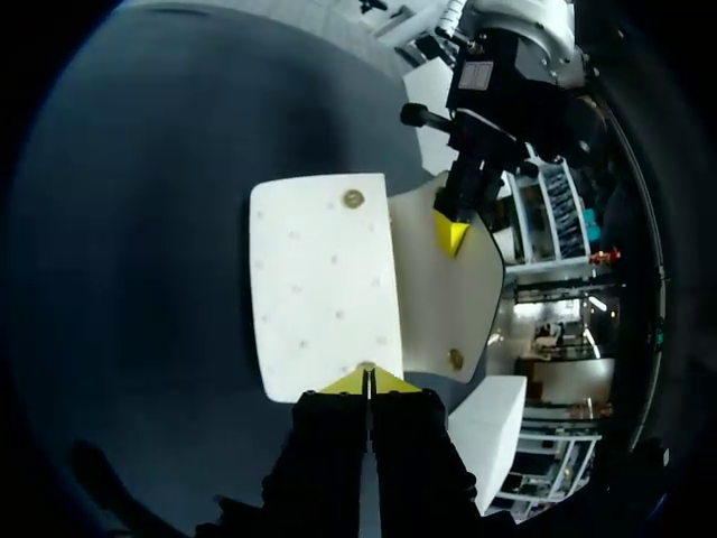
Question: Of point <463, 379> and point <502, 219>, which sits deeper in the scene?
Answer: point <502, 219>

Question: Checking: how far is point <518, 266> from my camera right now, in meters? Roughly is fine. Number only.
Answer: 2.0

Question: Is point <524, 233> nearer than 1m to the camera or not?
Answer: no

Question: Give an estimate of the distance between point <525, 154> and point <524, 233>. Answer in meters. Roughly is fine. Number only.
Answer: 2.6

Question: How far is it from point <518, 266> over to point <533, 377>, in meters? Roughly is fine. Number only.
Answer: 2.4

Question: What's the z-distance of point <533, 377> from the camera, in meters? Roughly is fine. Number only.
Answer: 3.0

